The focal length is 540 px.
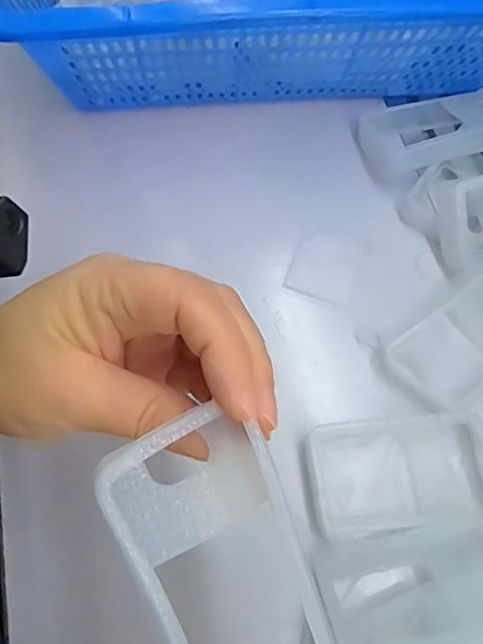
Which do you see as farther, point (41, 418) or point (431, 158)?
point (431, 158)

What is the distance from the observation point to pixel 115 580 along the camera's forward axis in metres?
0.296

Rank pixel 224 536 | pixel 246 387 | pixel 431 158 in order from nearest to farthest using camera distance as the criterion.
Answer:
1. pixel 246 387
2. pixel 224 536
3. pixel 431 158

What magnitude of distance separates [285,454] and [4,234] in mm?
191

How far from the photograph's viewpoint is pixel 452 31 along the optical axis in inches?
12.30

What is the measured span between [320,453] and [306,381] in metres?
0.047

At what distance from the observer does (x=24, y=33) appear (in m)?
0.263

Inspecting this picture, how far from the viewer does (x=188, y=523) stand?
0.577 feet

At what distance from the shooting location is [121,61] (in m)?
0.319

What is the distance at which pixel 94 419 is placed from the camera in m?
0.177

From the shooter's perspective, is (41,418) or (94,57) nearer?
(41,418)

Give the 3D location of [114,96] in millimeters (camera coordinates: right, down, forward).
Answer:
(-90, -159, 362)

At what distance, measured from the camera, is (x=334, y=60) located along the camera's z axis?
1.098 ft

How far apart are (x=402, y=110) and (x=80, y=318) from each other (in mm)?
297

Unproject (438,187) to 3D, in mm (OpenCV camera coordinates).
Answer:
(121, -86, 340)

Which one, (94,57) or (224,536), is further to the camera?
(94,57)

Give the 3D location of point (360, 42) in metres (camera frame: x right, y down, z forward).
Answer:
(0.071, -0.169, 0.315)

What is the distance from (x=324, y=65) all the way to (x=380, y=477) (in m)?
0.250

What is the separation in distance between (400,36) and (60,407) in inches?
11.17

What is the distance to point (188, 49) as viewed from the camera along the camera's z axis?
1.009 feet

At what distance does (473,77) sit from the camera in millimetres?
371

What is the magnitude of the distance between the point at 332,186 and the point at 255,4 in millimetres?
155

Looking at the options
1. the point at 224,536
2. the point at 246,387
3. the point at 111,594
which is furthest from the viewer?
the point at 111,594
